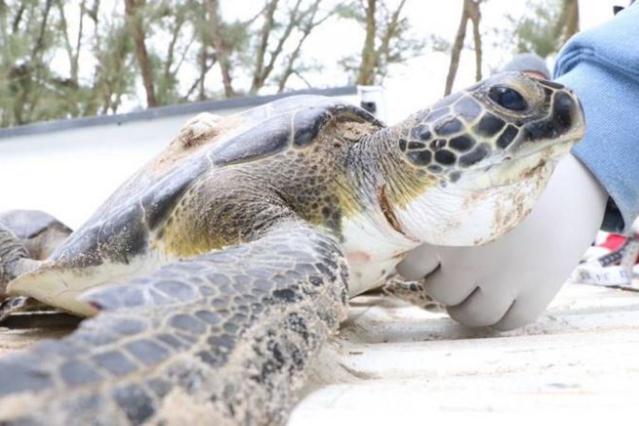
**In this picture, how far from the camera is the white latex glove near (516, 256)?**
About 53.7 centimeters

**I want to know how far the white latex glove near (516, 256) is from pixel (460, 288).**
About 3.7 centimeters

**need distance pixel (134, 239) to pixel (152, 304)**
About 19.7 centimeters

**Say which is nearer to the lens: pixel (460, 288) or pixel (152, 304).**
Pixel (152, 304)

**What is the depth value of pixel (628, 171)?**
About 56.1 centimeters

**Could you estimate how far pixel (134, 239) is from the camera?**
About 53.1 centimeters

